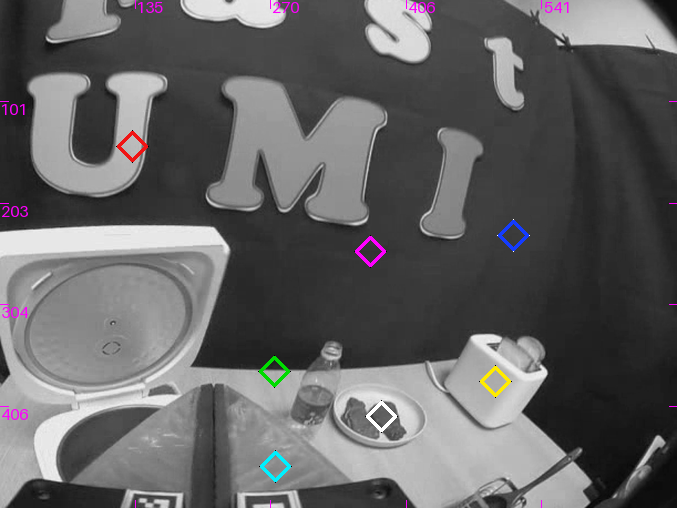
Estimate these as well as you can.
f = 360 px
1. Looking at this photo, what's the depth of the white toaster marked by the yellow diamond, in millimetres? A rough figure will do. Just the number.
614
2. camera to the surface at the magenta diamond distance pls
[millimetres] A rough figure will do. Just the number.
774
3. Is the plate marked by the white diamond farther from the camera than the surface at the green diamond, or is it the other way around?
surface at the green diamond
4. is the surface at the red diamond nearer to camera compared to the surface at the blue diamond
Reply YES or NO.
YES
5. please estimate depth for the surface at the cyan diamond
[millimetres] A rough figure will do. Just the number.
86
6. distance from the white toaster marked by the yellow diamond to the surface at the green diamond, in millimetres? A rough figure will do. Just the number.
479
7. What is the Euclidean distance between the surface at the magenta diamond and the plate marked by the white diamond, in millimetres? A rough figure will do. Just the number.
385
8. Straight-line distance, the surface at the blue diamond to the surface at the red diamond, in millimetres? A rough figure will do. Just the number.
980
